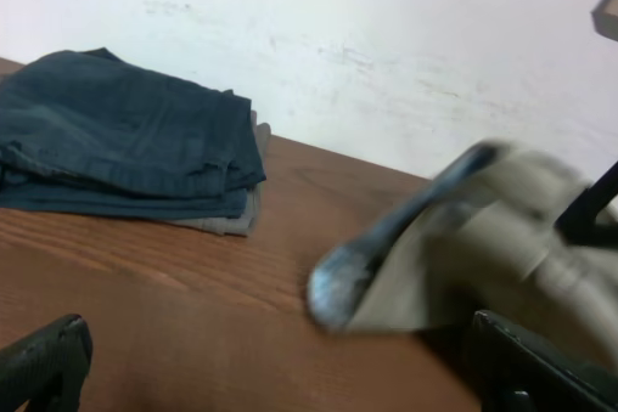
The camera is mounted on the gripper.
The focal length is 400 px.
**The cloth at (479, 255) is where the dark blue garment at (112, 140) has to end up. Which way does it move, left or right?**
Right

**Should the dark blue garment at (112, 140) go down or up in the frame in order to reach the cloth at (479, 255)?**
Down

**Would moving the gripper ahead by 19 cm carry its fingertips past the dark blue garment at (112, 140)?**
No

